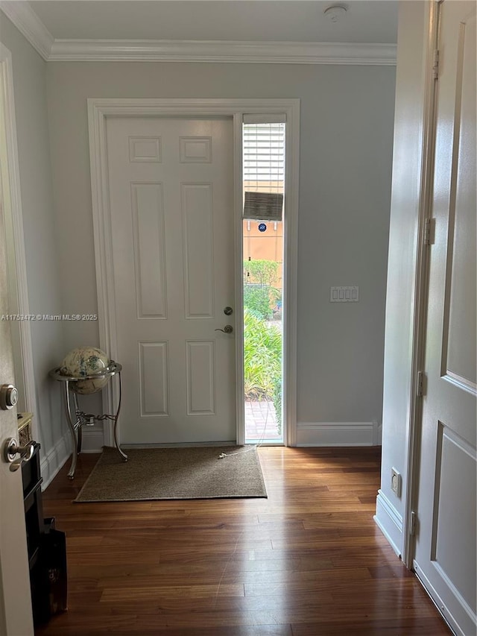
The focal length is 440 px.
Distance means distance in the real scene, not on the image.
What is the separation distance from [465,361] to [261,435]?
1.97 meters

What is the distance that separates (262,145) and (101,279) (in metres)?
1.42

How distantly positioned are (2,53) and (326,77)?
1900 mm

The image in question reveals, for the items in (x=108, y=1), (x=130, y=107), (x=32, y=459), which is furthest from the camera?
(x=130, y=107)

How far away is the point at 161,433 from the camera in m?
3.22

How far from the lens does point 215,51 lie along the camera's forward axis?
2.76 meters

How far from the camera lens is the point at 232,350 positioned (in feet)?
10.4

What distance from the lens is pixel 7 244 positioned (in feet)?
7.70

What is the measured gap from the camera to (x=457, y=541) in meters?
1.59

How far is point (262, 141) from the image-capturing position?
2.93 meters

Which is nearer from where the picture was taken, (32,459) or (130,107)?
(32,459)

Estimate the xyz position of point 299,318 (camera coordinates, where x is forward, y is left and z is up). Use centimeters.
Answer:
(307, -43, -1)

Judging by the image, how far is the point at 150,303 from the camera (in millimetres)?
3088

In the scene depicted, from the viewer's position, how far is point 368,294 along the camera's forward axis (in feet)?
10.1

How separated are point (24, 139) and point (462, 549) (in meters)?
2.89

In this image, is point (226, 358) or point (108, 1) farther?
point (226, 358)

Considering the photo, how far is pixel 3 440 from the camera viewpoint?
1098mm

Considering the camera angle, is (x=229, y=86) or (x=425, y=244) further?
(x=229, y=86)

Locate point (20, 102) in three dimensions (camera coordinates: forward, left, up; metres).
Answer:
(2.44, 1.22, 1.21)

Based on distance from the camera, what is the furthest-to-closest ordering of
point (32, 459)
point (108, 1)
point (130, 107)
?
point (130, 107) → point (108, 1) → point (32, 459)

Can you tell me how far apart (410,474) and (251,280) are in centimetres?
164

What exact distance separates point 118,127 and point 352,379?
7.78ft

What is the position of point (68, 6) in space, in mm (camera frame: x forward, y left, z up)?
(2338, 914, 1672)
